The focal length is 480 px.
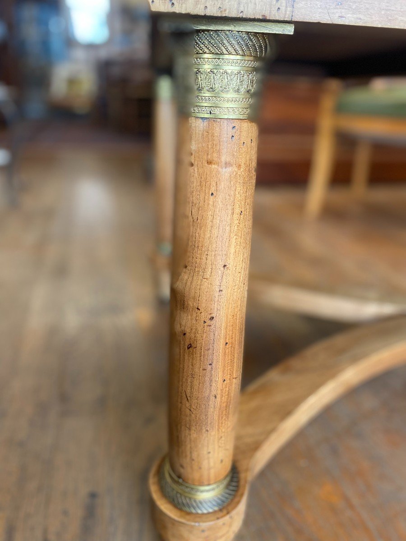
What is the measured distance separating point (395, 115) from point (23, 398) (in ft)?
5.07

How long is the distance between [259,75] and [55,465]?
577 millimetres

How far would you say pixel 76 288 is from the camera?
4.18 feet

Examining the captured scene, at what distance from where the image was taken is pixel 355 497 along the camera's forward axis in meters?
0.65

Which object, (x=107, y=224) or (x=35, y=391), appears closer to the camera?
(x=35, y=391)

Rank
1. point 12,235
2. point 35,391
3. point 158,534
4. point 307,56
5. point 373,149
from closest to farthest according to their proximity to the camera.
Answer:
point 158,534, point 35,391, point 307,56, point 12,235, point 373,149

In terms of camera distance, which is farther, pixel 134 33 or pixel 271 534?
pixel 134 33

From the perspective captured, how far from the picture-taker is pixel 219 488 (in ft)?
1.70

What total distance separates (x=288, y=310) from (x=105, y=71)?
208 inches

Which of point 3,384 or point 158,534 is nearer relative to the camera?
point 158,534

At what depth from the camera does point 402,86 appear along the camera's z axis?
6.79 feet

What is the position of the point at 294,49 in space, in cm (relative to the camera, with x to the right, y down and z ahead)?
(21, -51, 109)

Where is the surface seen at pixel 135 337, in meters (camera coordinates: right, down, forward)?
(-0.15, 0.15, 1.04)

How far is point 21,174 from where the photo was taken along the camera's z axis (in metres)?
2.80

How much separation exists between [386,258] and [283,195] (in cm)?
100

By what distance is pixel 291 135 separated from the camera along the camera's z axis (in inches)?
105

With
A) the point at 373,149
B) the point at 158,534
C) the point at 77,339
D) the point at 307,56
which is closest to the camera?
the point at 158,534

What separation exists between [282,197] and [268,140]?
37cm

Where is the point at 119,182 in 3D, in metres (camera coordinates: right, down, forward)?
(-0.48, -0.51, 2.74)

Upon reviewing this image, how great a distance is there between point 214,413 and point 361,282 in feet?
3.36

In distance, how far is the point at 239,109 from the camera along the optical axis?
0.39 m

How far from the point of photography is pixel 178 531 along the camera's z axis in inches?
19.7

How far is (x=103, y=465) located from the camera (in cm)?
68
